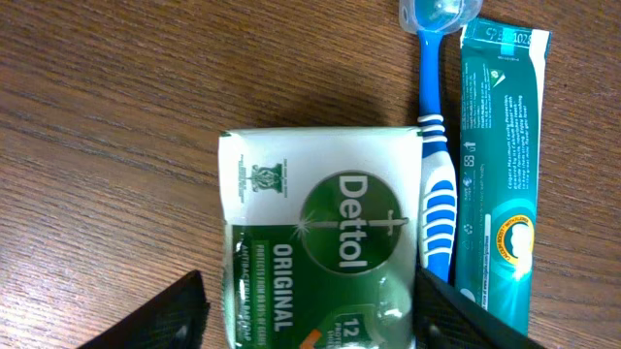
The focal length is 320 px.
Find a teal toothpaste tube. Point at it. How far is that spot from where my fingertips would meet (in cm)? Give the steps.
Where the fingertips would meet: at (307, 286), depth ≈ 9.5 cm
Teal toothpaste tube: at (506, 48), depth ≈ 10.2 cm
Forward = object depth - fingertip depth = 10.2 - 9.5 = 0.7 cm
Right of the fingertips ≈ 6.5 cm
Down from the fingertips ≈ -7.5 cm
Total distance = √(forward² + right² + down²) = √(0.7² + 6.5² + (-7.5)²) = 9.9 cm
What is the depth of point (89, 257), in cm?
11.0
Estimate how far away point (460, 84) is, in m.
0.111
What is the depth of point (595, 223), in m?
0.117
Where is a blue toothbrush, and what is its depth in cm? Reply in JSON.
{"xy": [432, 18], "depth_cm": 9.4}
